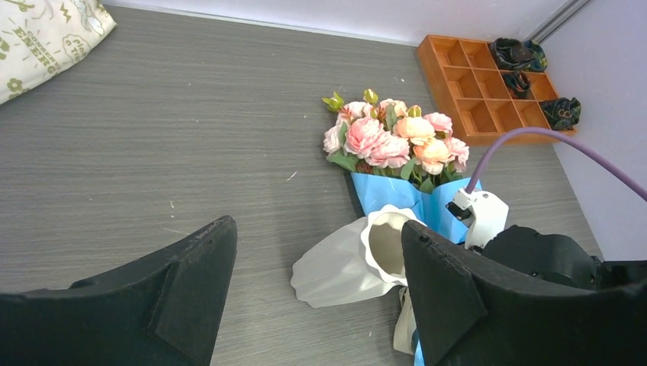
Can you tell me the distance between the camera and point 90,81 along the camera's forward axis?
498 mm

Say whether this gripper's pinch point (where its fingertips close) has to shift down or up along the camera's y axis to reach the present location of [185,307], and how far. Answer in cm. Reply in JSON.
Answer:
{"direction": "down", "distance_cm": 1.8}

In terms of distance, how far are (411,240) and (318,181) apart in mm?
429

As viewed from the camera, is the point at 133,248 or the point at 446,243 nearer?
the point at 446,243

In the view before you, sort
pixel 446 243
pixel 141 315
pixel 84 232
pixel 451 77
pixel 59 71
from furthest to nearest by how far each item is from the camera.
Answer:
pixel 451 77
pixel 59 71
pixel 84 232
pixel 446 243
pixel 141 315

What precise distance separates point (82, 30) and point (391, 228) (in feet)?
1.756

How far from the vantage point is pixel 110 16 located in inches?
20.95

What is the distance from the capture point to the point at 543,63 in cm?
82.6

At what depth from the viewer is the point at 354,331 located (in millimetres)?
480

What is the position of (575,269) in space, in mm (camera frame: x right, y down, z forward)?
(186, 62, 240)

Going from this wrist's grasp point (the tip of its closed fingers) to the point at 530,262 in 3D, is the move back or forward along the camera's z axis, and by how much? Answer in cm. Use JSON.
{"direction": "forward", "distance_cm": 9.7}

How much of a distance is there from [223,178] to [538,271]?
0.416 metres

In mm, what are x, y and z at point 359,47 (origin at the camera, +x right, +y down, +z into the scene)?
(80, -300, 716)

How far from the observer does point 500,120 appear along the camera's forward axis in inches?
29.87

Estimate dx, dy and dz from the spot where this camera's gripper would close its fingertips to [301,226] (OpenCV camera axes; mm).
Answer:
(-31, 47, 366)

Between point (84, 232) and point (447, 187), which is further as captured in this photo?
point (447, 187)

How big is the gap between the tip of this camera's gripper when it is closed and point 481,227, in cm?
27.2

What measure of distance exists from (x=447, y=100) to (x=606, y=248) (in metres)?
0.478

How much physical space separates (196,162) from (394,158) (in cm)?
30.8

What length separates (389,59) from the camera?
73.0 cm

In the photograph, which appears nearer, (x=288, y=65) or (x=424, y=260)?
(x=424, y=260)

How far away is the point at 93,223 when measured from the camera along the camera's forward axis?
0.426 metres

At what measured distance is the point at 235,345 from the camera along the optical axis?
0.425 m

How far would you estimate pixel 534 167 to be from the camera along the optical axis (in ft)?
2.462

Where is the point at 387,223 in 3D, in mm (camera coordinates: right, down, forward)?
(61, 37, 314)

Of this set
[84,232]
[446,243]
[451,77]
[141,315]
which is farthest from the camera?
[451,77]

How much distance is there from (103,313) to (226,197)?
0.448 meters
